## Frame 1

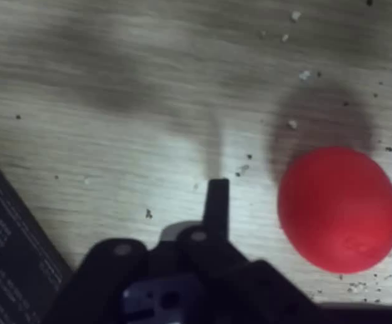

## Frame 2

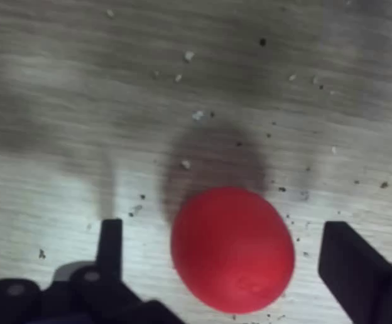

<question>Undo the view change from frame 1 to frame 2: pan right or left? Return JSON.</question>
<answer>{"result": "left"}</answer>
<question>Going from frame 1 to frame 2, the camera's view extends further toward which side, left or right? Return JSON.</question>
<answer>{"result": "right"}</answer>
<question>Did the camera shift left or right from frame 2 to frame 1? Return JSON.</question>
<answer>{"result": "left"}</answer>
